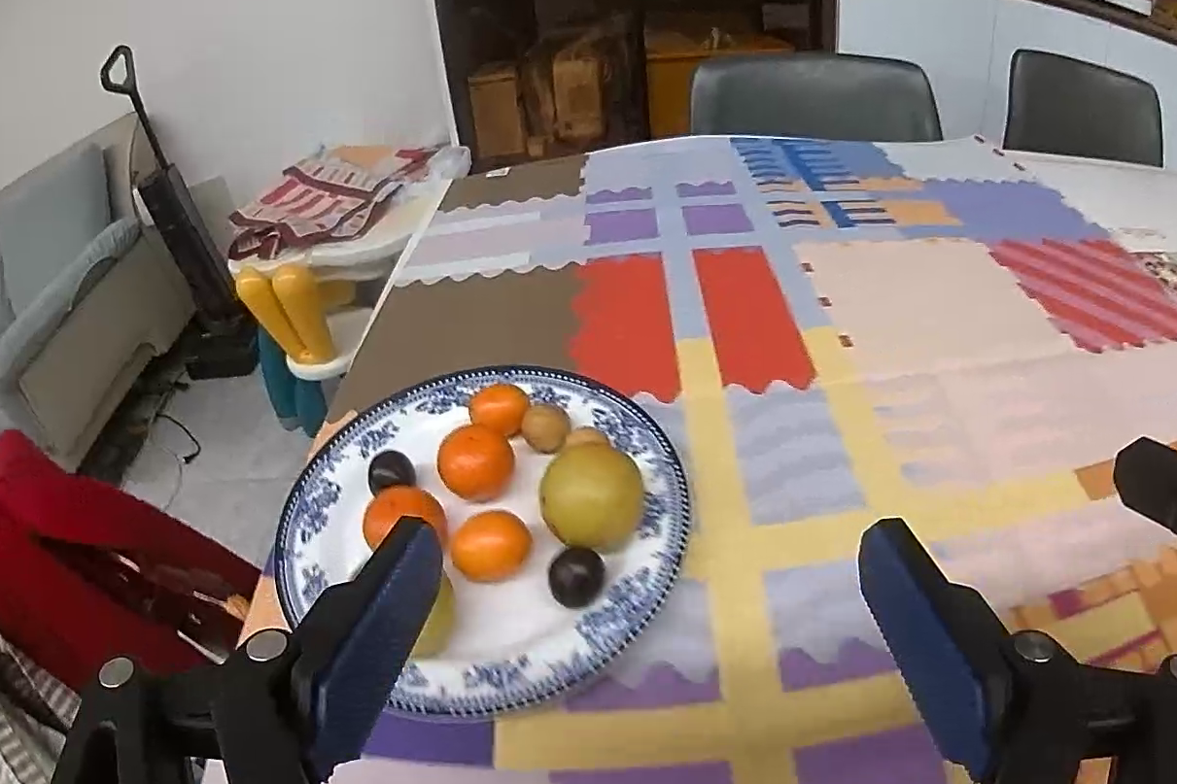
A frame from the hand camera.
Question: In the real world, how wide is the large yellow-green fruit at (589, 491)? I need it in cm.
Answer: Roughly 4.5 cm.

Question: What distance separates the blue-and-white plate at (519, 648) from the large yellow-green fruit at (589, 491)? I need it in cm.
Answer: Roughly 7.5 cm.

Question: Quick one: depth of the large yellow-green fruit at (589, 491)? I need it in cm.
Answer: Roughly 25.3 cm.

